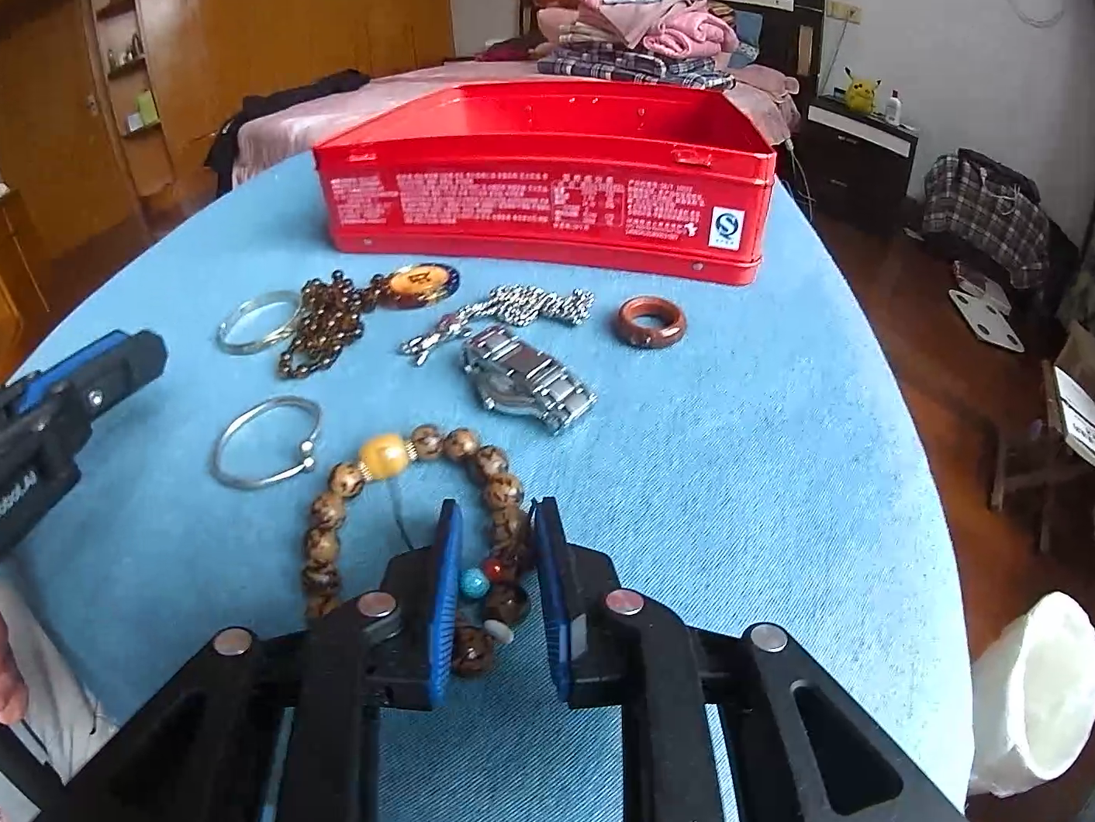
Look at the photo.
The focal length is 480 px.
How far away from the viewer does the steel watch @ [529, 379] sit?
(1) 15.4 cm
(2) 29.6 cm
(1) 15.4 cm
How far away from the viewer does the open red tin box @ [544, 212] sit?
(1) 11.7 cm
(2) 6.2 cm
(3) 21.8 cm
(3) 21.8 cm
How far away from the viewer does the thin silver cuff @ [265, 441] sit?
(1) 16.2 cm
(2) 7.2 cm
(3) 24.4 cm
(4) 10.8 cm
(1) 16.2 cm
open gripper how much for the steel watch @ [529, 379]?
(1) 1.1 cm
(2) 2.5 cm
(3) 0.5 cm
(2) 2.5 cm
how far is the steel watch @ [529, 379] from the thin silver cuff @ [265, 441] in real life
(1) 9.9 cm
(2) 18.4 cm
(1) 9.9 cm
